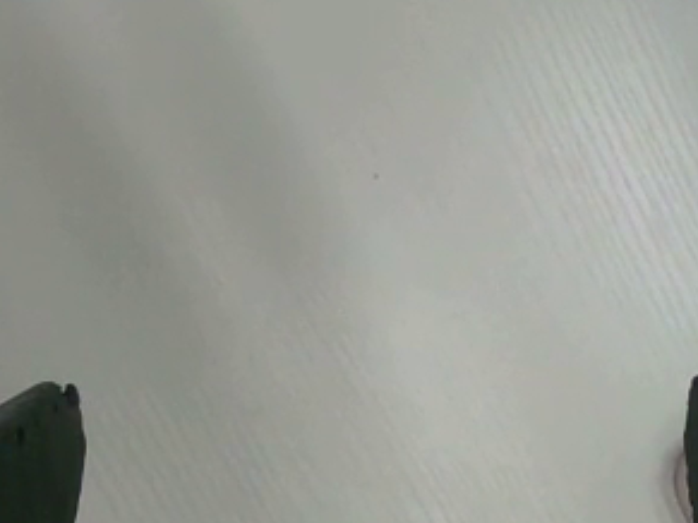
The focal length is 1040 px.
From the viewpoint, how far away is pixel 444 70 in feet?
1.070

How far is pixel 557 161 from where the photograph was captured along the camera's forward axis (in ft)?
1.109

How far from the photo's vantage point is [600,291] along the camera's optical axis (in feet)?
1.116

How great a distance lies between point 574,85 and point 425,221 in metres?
0.073

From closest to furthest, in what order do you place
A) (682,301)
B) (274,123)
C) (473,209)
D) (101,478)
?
(101,478), (274,123), (473,209), (682,301)

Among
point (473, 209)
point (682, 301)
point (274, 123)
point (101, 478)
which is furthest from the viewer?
point (682, 301)

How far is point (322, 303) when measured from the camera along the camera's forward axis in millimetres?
306

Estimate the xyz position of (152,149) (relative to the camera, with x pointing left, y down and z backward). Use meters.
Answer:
(0.055, -0.031, -0.292)

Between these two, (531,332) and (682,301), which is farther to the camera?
(682,301)

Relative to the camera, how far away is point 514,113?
0.333 meters

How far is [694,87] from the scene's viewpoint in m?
0.360

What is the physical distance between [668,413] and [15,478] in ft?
0.879

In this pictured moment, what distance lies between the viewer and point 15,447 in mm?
124

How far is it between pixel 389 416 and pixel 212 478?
0.184ft

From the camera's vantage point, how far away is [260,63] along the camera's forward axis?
0.305 meters

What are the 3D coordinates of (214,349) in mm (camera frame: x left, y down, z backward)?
(38, 25, -294)

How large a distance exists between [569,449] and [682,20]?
0.510ft

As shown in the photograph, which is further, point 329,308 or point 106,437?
point 329,308

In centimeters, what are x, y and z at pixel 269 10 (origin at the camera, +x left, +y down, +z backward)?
(2.3, -7.4, -30.8)

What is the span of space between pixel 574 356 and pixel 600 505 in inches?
1.95

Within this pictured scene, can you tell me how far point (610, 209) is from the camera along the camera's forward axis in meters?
0.344

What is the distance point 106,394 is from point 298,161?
86 millimetres

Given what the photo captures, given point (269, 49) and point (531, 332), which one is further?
point (531, 332)
